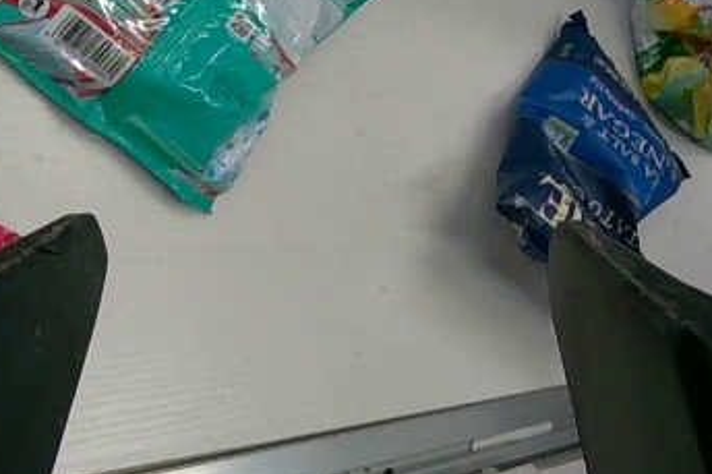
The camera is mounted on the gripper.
fingertip plane to the blue chip bag at (588, 156): 229 mm
the blue chip bag at (588, 156) left-right relation to gripper: Right
